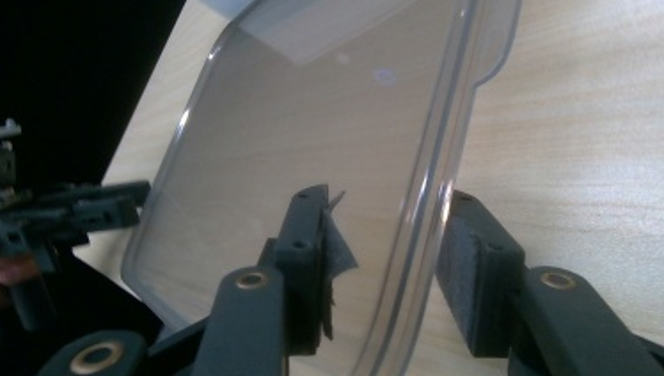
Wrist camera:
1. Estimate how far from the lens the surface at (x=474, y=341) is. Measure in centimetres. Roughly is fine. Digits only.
7
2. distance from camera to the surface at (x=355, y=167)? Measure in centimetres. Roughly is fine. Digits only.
17
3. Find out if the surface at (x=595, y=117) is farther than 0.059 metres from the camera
Yes
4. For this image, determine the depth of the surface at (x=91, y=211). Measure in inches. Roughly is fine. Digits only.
12
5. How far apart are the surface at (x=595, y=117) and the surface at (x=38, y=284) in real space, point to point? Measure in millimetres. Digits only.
402
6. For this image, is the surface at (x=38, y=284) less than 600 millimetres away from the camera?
Yes
